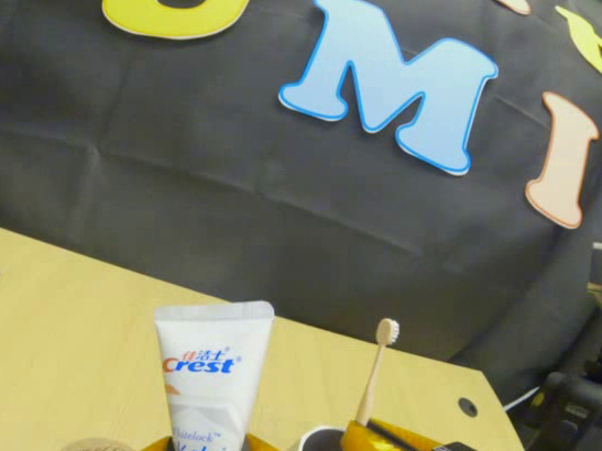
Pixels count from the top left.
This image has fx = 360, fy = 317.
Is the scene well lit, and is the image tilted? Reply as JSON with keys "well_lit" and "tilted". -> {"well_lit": true, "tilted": true}
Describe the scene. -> A light wooden table stands in front of a black cloth backdrop decorated with large colourful letters, including a blue M. Some toiletries are at the near side of the table, partly cut off by the bottom of the photo. Some dark equipment is visible at the right edge.
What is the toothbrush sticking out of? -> A cup-like container
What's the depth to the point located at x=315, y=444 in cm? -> 27.2 cm
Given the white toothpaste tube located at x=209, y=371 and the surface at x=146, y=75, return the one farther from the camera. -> the surface at x=146, y=75
